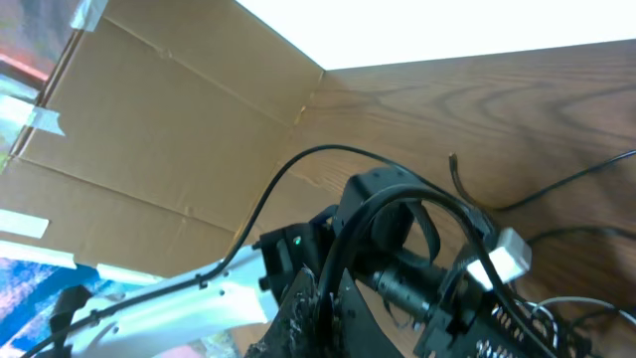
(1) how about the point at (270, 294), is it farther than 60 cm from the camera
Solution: no
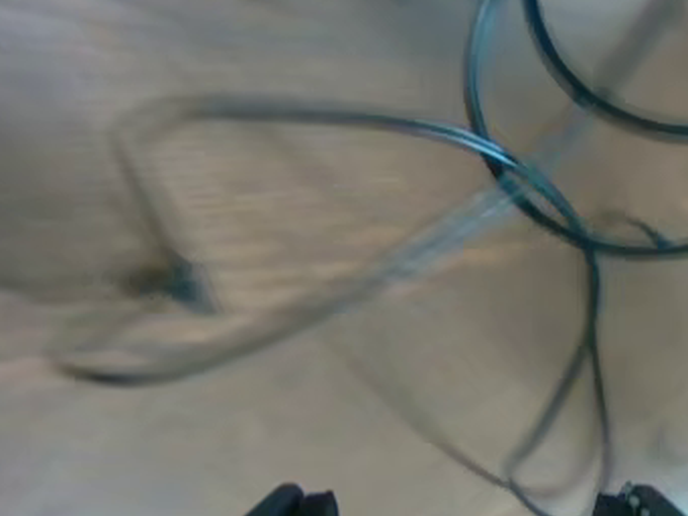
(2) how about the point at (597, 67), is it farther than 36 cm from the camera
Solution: yes
